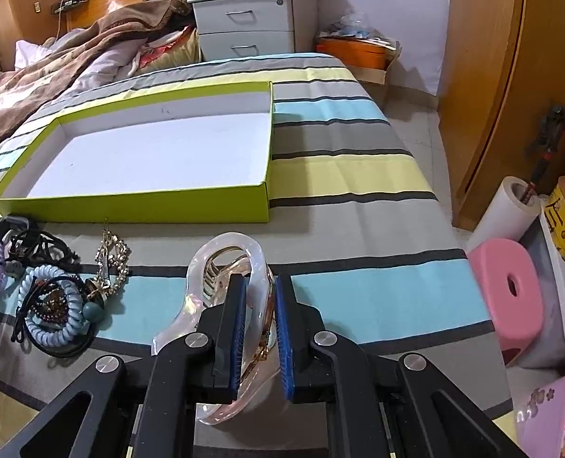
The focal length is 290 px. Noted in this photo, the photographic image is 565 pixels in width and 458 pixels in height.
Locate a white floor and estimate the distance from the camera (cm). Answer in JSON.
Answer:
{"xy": [164, 149], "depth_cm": 24.4}

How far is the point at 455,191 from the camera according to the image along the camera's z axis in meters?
0.761

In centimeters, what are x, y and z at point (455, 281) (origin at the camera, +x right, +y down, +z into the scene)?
(10.5, 3.3, 15.2)

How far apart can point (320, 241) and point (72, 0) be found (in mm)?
2342

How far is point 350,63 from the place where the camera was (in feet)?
3.459

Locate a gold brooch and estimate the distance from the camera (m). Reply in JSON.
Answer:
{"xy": [113, 255], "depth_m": 0.172}

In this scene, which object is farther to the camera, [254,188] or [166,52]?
[166,52]

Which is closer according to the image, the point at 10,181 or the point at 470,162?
the point at 10,181

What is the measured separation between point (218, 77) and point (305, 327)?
370mm

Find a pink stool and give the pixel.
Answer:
(504, 285)

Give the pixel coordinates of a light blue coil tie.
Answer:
(55,318)

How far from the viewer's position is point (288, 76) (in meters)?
0.341

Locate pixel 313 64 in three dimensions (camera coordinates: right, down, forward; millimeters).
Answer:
(49, -233, 366)

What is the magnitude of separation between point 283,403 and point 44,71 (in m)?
1.496

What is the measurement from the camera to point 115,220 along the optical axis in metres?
0.189

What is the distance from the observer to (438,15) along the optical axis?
0.908m

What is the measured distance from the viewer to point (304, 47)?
0.985 metres

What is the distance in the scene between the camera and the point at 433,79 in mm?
1161

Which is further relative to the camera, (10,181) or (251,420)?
(10,181)

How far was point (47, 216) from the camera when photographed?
0.619ft

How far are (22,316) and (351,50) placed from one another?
1.277 meters

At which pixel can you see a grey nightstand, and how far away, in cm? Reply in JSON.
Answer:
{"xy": [250, 21], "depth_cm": 82.9}
